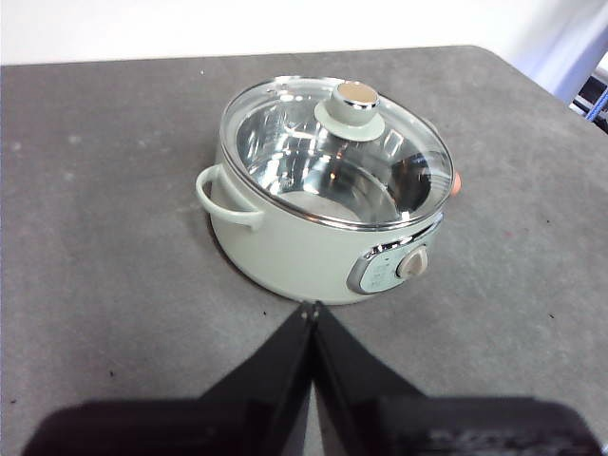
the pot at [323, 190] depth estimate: 55 centimeters
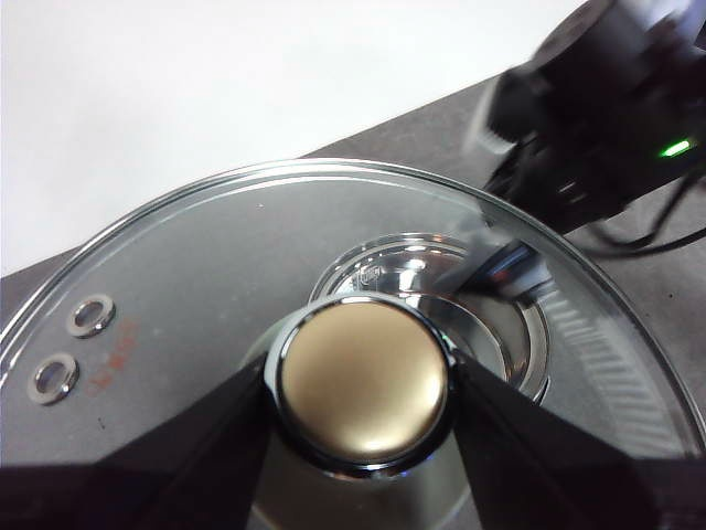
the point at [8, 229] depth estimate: 65 centimeters
